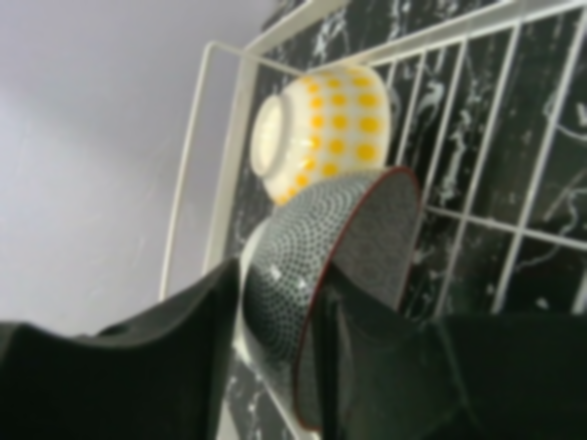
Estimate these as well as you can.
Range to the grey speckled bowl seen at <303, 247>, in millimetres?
121 mm

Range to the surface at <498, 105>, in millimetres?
201 mm

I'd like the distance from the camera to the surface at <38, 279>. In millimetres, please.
593 mm

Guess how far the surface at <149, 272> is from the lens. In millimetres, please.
663 mm

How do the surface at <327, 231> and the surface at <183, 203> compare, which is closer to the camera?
the surface at <327, 231>

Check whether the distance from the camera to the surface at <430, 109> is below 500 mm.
yes

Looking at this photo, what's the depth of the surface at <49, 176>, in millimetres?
558 mm

